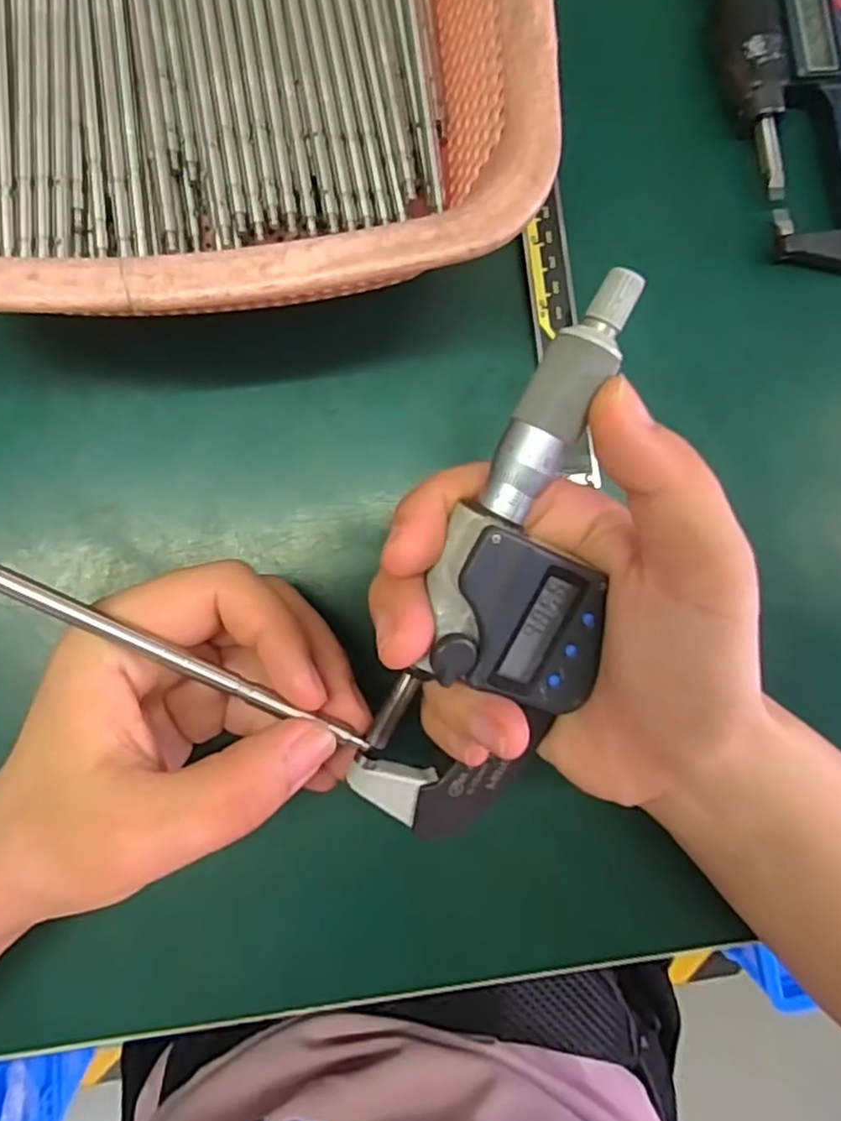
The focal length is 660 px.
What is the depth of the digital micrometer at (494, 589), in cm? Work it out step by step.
Edge pixels: (642, 276), (422, 833)
Physical size ≈ 15.8 cm
Apparent size = √((642 − 422)² + (833 − 276)²) = 599 px
Distance from the camera = focal length × physical size ÷ apparent size = 660 × 15.8 ÷ 599 = 17.4 cm
